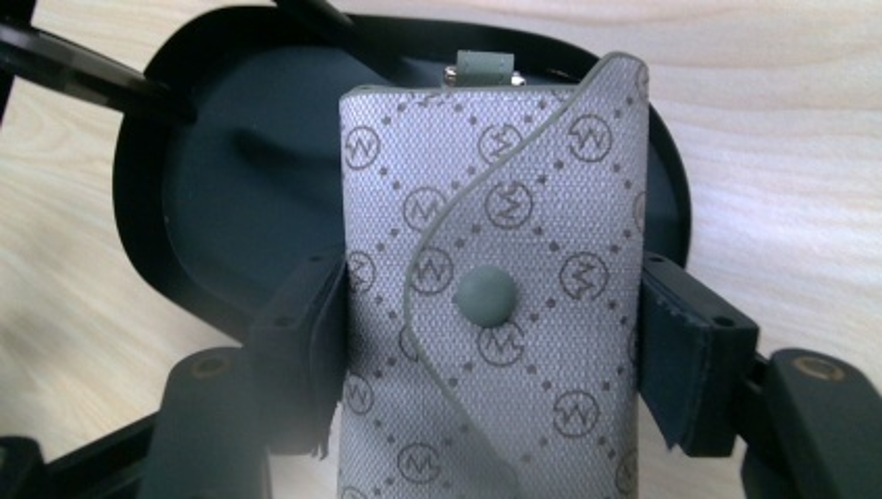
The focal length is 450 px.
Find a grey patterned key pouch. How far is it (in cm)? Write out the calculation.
Position in the image: (500, 302)
Endpoints: (349, 275), (636, 277)
Size in pixels = √((636 - 349)² + (277 - 275)²) = 287 px
True size ≈ 5.2 cm
Depth = focal length × true size / size in pixels = 450 × 5.2 / 287 = 8.2 cm
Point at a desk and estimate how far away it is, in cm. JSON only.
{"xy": [772, 125], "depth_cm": 14.8}
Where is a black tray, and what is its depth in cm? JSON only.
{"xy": [223, 208], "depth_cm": 25.6}
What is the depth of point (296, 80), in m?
0.239
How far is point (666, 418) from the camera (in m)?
0.077
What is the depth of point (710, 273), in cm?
15.2
